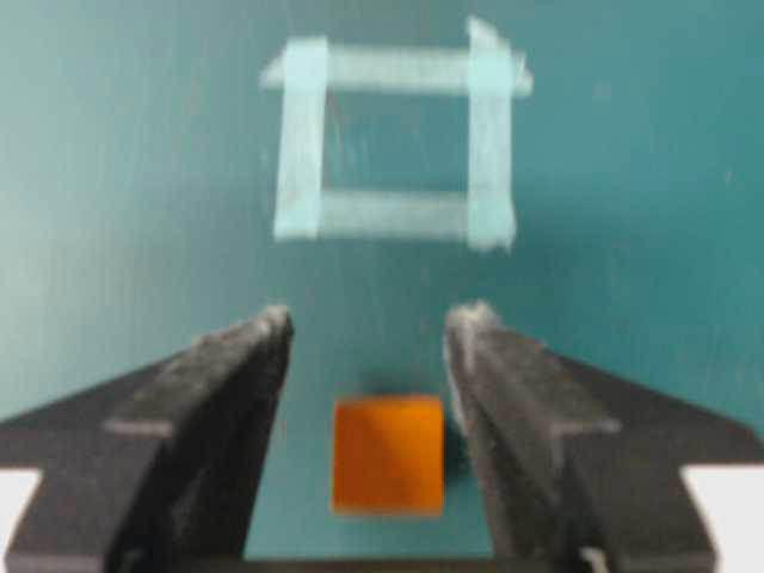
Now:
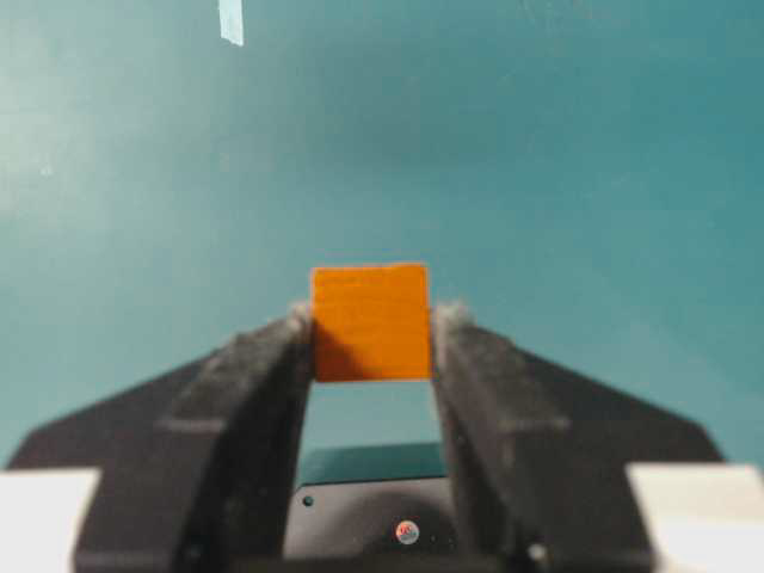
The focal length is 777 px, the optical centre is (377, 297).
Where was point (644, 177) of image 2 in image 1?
out of view
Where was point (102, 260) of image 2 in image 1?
out of view
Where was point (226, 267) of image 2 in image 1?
out of view
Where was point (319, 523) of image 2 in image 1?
out of view
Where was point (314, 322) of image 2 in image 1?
moved
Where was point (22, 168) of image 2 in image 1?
out of view
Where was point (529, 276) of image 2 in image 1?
out of view
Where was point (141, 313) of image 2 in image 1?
out of view
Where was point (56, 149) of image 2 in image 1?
out of view
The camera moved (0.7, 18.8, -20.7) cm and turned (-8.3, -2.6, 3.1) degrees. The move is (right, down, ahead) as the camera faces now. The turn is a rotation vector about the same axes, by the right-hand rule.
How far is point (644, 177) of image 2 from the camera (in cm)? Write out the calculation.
In image 1: out of view, so can't triangulate
Depth ≈ 38.5 cm
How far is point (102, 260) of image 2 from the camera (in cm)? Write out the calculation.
In image 1: out of view, so can't triangulate
Depth ≈ 38.7 cm
